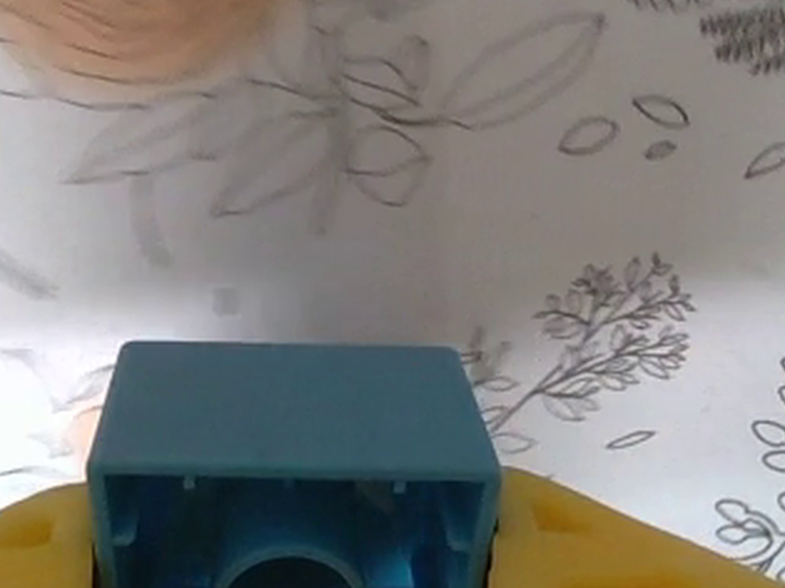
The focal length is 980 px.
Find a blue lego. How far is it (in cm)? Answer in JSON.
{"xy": [297, 497], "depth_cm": 7.6}
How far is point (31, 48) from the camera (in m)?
0.115
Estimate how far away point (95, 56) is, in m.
0.115
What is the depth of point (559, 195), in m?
0.116
